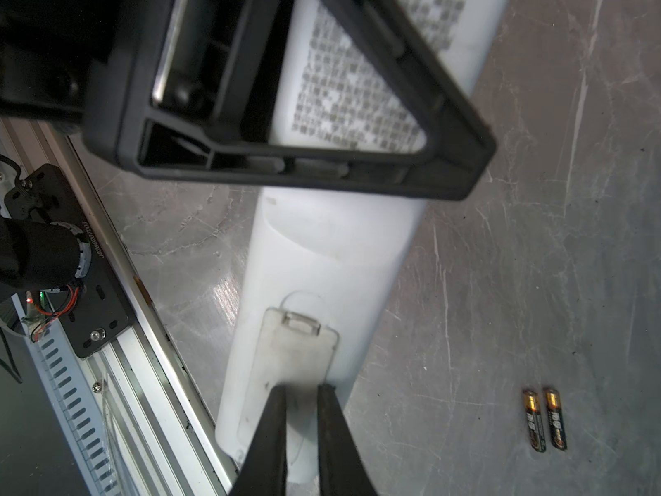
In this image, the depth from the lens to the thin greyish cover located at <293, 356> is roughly 91 millimeters.
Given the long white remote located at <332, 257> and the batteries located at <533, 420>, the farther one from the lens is the batteries.
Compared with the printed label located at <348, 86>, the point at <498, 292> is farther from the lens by 203 millimeters.
